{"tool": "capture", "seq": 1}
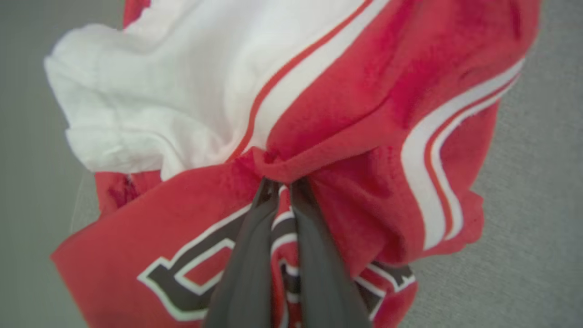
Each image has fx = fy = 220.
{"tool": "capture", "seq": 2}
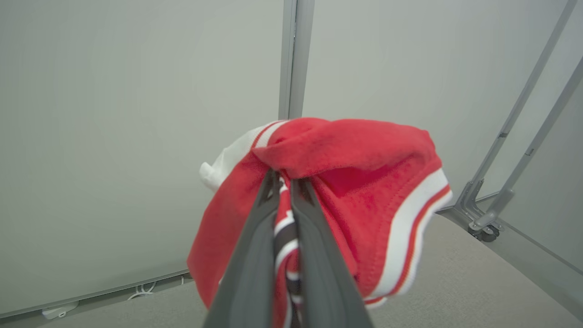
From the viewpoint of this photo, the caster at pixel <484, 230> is 100 cm away.
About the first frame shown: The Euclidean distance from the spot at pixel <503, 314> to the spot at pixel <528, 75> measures 15 cm.
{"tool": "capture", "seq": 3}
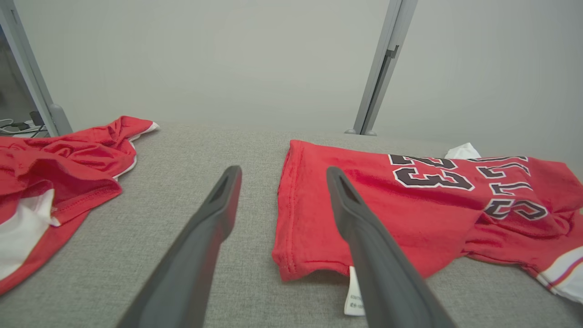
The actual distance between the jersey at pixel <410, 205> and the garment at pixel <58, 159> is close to 34 cm.
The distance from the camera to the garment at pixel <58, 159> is 19 cm.
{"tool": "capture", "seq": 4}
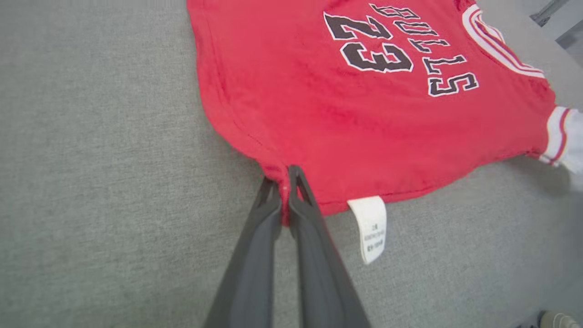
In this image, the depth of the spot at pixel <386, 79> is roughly 21 cm.
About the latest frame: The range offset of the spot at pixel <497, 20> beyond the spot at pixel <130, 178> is 19 cm.
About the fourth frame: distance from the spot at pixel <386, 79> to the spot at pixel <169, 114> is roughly 20 cm
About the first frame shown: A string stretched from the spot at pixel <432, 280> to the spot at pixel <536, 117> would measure 12 cm.
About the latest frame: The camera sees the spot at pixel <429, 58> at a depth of 25 cm.
